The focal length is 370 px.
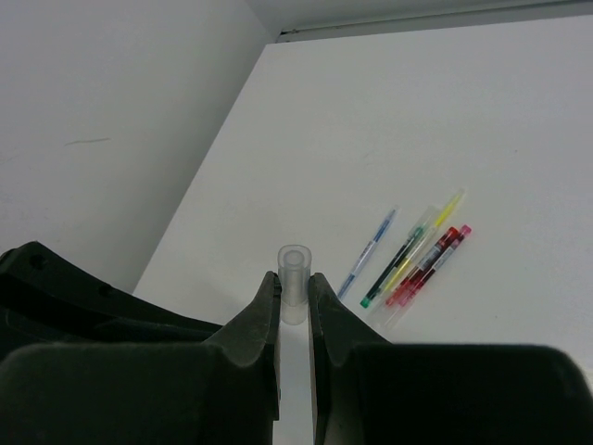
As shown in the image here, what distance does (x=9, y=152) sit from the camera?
0.561m

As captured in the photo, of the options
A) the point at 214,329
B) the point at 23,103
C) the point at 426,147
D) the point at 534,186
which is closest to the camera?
the point at 214,329

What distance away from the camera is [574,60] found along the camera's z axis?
1.311ft

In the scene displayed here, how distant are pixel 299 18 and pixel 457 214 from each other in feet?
1.889

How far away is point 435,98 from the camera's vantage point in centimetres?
47.9

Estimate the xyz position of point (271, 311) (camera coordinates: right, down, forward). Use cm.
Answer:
(-0.8, 2.4, 10.1)

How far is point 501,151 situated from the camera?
40.4cm

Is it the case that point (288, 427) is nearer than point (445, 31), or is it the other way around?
point (288, 427)

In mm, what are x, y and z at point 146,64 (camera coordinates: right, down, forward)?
(-288, -300, 674)

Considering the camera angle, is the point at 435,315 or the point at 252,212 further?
the point at 252,212

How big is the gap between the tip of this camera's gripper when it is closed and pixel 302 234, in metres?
0.360

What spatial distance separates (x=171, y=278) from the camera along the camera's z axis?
0.623 meters

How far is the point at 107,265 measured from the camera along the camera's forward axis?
71.7cm

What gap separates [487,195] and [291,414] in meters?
0.328

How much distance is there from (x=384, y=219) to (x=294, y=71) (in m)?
0.370

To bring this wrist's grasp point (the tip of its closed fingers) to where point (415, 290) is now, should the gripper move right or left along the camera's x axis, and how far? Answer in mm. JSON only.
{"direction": "right", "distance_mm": 125}

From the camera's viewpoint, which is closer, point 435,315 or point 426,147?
point 435,315

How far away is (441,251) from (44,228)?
25.02 inches

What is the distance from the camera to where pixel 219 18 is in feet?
2.474

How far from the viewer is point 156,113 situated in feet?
2.329

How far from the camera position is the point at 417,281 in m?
0.392

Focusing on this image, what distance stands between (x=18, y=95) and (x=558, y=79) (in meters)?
0.735

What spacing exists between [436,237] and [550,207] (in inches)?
4.40

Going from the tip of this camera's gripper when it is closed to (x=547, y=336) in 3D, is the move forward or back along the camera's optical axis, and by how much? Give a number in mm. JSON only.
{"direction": "forward", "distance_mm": 169}

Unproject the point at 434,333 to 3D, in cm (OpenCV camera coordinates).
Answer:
(13.5, 11.0, 36.8)

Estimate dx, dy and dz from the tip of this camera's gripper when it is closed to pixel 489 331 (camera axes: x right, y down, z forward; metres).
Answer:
(0.181, 0.077, 0.194)

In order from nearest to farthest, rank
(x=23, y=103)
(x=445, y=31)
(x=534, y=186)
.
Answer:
(x=534, y=186) < (x=445, y=31) < (x=23, y=103)
